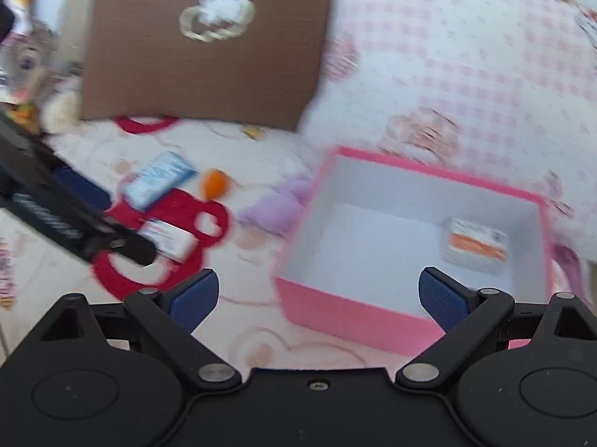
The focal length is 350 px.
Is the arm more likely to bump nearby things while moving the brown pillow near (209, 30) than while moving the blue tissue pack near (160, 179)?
yes
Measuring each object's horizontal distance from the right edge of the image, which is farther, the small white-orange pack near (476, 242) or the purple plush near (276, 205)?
the purple plush
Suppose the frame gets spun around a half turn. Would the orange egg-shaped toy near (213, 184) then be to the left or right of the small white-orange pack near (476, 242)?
right
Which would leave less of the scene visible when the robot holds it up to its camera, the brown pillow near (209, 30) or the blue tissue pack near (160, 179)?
the brown pillow
